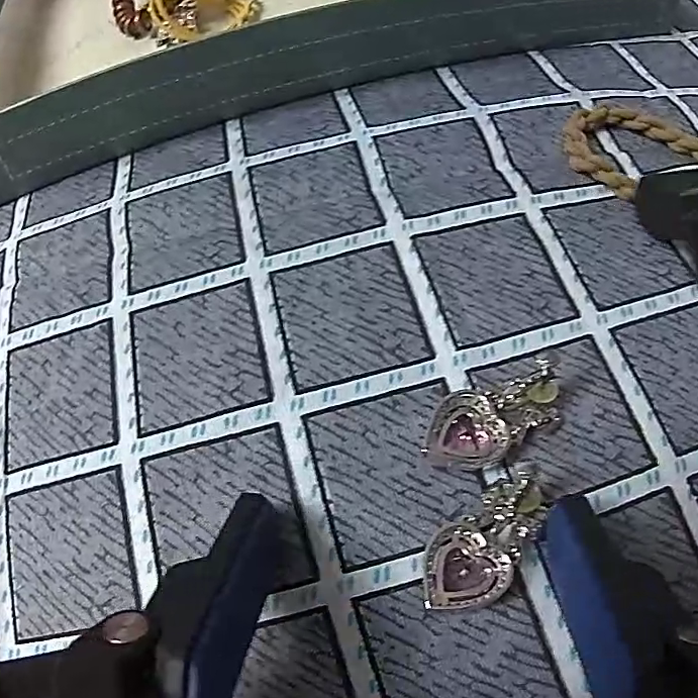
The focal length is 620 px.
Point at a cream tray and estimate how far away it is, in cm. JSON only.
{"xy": [60, 92], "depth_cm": 15.3}
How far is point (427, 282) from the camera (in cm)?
15.5
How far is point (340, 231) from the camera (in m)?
0.16
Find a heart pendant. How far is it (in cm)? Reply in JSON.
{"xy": [464, 575], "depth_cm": 11.5}
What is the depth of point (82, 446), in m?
0.13
